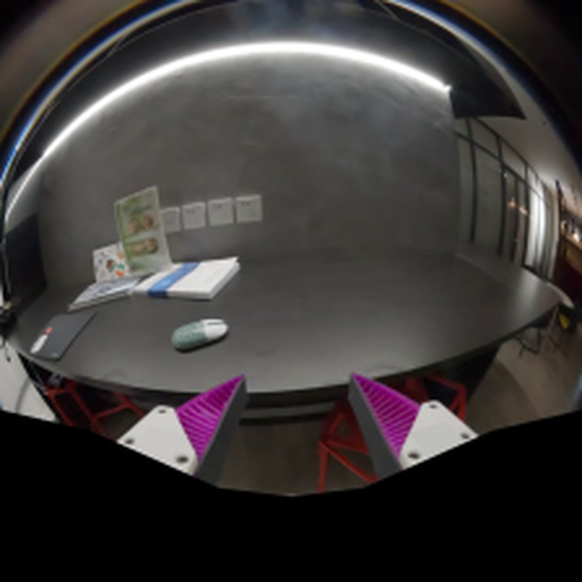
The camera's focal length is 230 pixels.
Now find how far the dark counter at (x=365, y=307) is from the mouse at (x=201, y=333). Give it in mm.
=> 350
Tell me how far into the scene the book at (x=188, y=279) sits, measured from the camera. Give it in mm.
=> 630
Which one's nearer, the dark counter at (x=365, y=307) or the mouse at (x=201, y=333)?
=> mouse
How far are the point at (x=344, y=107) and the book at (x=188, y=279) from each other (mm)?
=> 828
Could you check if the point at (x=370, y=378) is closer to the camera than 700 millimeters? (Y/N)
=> Y
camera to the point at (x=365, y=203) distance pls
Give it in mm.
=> 795
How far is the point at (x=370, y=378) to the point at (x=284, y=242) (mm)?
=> 623
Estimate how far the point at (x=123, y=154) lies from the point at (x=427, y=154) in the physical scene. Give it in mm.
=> 1281
